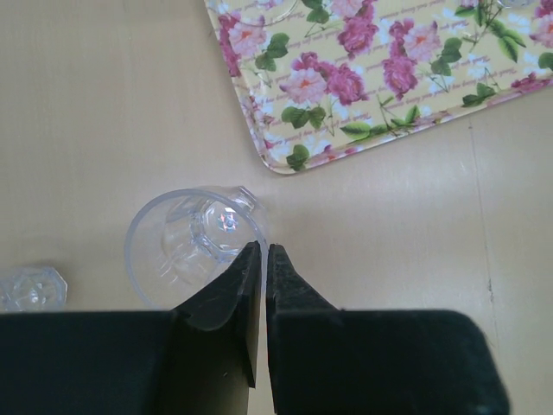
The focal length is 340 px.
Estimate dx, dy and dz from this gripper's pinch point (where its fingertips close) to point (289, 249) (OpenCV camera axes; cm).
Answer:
(1.4, 1.5, 13.8)

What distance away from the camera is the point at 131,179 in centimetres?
28.5

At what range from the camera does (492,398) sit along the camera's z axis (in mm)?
28

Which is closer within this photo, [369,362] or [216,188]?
[369,362]

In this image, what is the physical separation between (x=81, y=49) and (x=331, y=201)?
9.84 inches

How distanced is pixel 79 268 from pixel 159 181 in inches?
3.92

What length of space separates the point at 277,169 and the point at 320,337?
0.25 metres

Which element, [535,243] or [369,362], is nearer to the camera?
[369,362]

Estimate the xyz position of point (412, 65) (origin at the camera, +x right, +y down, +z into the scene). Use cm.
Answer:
(11.5, -12.6, 28.8)

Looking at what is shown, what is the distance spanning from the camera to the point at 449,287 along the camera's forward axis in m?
0.29

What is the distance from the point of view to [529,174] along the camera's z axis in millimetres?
294

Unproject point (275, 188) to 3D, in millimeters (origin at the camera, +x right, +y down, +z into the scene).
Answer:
(-3, -20, 288)

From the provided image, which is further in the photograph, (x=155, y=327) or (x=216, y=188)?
(x=216, y=188)

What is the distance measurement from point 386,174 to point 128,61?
24.1 cm

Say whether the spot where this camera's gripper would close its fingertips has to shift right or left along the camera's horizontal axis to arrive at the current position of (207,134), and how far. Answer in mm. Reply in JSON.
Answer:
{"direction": "left", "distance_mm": 55}

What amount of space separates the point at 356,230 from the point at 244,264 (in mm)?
192

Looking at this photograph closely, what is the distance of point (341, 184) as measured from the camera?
289 mm

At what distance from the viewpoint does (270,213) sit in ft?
0.94

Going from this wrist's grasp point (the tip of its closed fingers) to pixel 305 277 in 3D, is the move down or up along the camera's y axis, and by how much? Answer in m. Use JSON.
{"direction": "down", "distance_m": 0.039}

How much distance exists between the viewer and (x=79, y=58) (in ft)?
0.94

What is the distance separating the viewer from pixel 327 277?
288mm

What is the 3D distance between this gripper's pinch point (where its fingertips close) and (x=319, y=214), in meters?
0.15

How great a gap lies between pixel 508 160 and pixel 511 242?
0.07m

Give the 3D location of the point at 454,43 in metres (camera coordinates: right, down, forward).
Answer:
(0.151, -0.146, 0.289)

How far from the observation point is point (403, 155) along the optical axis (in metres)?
0.29
